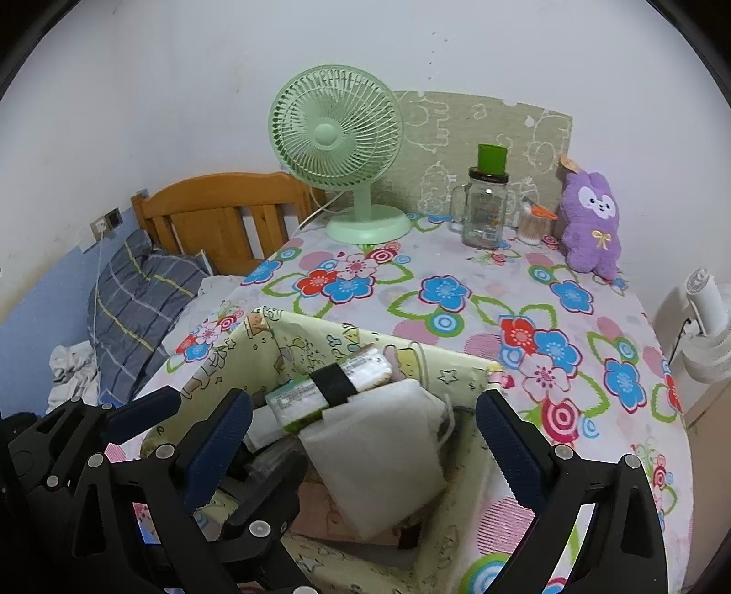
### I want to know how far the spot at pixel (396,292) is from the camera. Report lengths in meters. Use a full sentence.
Seen from the camera, the spot at pixel (396,292) lies at a depth of 0.389 m.

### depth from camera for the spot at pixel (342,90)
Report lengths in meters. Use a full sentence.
In this image, the depth of the spot at pixel (342,90) is roughly 0.300 m.

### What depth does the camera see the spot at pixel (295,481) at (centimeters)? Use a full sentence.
The spot at pixel (295,481) has a depth from the camera of 9.9 cm.

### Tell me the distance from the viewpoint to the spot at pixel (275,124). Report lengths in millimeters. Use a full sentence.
The spot at pixel (275,124) has a depth from the camera of 366 mm.

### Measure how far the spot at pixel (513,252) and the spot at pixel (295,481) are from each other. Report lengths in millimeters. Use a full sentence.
As the crow flies, the spot at pixel (513,252) to the spot at pixel (295,481) is 499 mm.

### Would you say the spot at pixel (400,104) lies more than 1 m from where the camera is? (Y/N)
N

